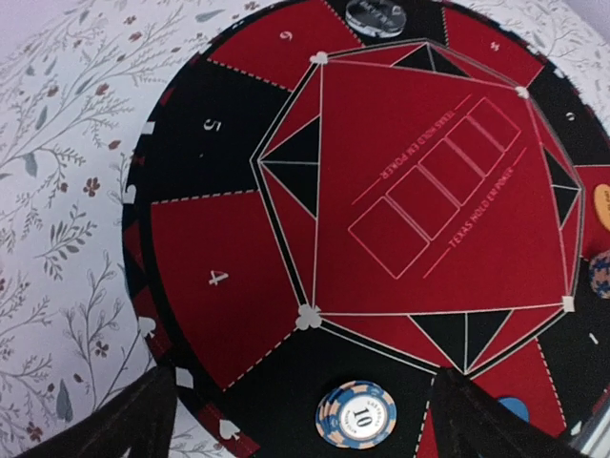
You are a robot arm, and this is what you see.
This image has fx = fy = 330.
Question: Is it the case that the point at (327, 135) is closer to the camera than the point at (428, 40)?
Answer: Yes.

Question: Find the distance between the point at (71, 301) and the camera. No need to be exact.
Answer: Roughly 0.19 m.

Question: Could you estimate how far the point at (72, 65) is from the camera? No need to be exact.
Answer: Roughly 0.26 m.

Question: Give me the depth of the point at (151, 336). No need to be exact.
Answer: Roughly 0.19 m.

